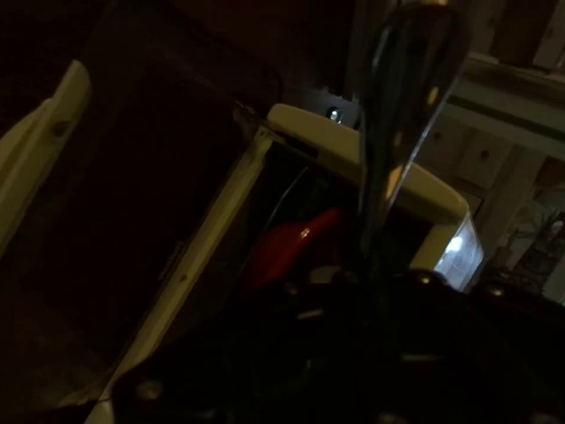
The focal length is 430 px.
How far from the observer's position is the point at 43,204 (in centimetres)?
27.5

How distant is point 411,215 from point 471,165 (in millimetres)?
1439

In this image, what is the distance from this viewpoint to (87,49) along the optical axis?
25.4 cm

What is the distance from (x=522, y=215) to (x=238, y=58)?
5.434 ft

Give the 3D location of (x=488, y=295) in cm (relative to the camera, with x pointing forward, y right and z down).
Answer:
(11.7, 5.6, 2.3)

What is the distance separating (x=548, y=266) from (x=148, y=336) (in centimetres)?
202.3

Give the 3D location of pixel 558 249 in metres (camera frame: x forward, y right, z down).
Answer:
(1.921, 1.228, 0.166)

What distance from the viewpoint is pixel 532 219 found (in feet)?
5.80

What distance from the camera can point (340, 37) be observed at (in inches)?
17.29

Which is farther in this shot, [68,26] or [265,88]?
[265,88]

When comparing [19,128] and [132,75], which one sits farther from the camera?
[132,75]

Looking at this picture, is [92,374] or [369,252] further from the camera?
[92,374]

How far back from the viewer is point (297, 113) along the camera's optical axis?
35.2cm

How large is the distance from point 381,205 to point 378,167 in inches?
0.63

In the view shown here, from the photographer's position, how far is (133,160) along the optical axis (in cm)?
31.2

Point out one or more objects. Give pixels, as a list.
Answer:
- red bowl (284, 252)

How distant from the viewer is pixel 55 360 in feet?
1.12

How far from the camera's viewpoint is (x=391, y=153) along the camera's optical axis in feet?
0.43
